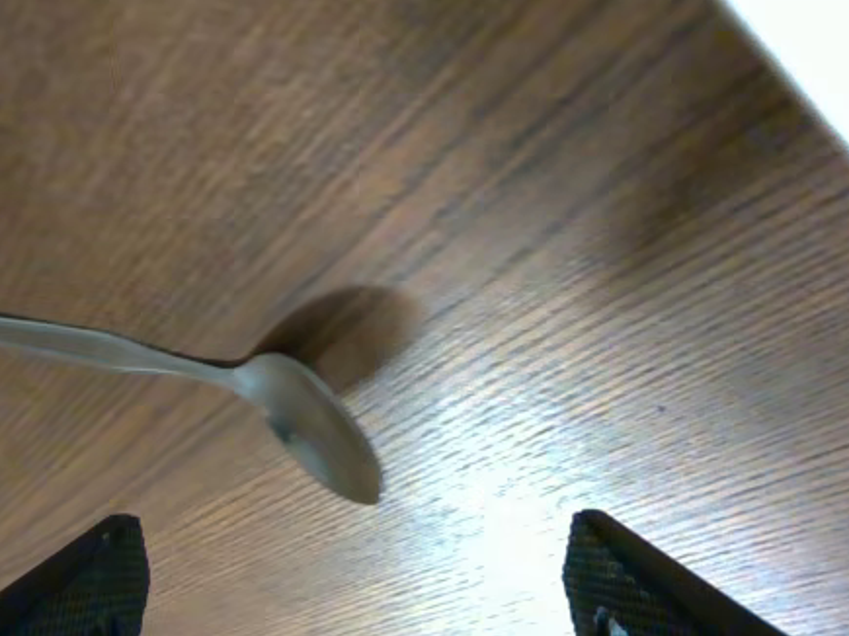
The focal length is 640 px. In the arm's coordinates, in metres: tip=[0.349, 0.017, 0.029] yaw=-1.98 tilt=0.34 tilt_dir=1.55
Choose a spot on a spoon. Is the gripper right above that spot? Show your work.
Spoon: pixel (313, 426)
Spot straight below the gripper: (419, 391)
Gap right in the image ≈ -0.018 m
Gap up in the image ≈ -0.006 m
Image right, in the arm's axes = (cos(yaw), sin(yaw)) = (cos(-1.98), sin(-1.98)) = (-0.398, -0.917)
Image up, in the arm's axes = (-sin(yaw), cos(yaw)) = (0.917, -0.398)
Move = gap right * image right + gap up * image up = -0.018 * (-0.398, -0.917) + (-0.006) * (0.917, -0.398) = (0.002, 0.019) m
Goal = tip + move = (0.349, 0.017) + (0.002, 0.019) = (0.351, 0.036) m
Distance to move = sqrt(0.002^2 + 0.019^2) = 0.019 m
Lined up (within 0.02 m)? 0.019 < 0.02, so yes
